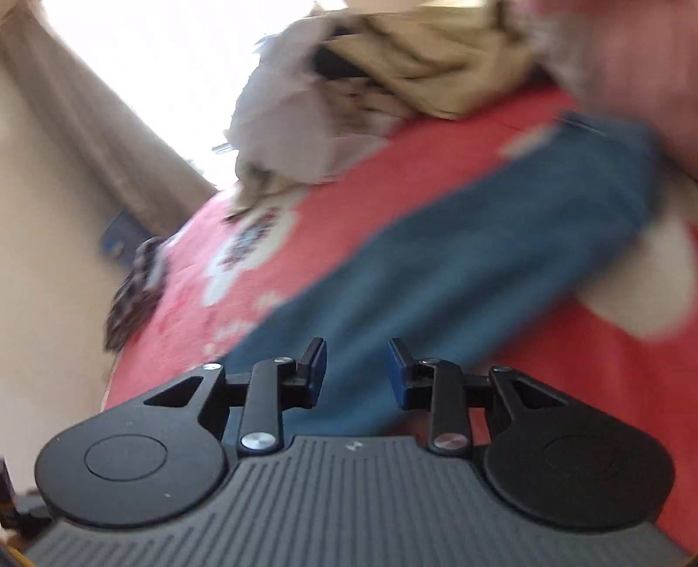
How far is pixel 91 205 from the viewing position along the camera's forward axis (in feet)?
4.99

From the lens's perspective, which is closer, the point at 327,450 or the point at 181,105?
the point at 327,450

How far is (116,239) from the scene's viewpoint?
148.7 centimetres

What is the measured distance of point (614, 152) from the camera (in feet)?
0.60

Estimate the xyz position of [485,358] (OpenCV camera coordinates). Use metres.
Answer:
(0.071, 0.044, 0.165)

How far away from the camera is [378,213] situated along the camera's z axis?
32.8 cm

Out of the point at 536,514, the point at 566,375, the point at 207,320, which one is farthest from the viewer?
the point at 207,320

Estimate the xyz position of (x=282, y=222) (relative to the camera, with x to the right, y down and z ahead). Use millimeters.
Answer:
(-110, -84, 472)

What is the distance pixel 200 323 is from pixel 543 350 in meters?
0.43

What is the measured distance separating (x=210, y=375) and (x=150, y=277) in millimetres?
738

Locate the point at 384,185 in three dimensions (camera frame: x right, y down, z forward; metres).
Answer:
(0.032, -0.106, 0.359)

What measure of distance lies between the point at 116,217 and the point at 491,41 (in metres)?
1.99

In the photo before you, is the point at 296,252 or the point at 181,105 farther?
the point at 181,105

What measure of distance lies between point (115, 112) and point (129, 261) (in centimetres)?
88.0

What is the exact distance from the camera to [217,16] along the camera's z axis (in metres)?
1.52

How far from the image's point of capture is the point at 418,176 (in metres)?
0.33

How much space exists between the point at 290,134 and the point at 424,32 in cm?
28.1

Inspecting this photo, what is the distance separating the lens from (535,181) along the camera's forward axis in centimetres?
22.0

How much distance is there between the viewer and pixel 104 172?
139.0 centimetres

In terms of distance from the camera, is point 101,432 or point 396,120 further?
point 396,120

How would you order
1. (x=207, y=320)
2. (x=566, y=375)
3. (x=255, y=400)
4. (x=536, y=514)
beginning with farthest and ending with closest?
(x=207, y=320), (x=566, y=375), (x=255, y=400), (x=536, y=514)

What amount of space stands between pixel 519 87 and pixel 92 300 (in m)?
1.96

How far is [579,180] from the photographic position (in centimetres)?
19.4
